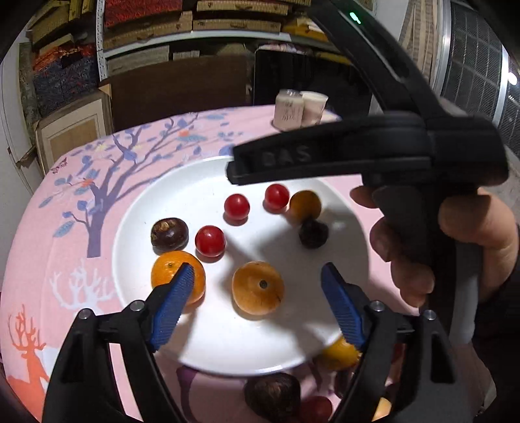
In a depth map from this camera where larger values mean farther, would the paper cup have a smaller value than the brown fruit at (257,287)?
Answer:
No
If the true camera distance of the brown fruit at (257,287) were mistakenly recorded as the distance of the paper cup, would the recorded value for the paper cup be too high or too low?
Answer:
Too low
